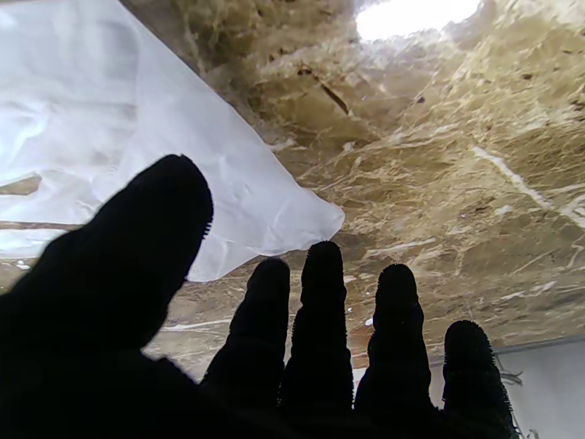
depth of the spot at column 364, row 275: 25.0 centimetres.
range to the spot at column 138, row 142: 13.8 centimetres.
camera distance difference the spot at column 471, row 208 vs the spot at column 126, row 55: 8.6 centimetres.
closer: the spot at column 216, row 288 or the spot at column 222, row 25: The spot at column 222, row 25.
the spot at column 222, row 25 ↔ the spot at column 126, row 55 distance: 3.4 centimetres.
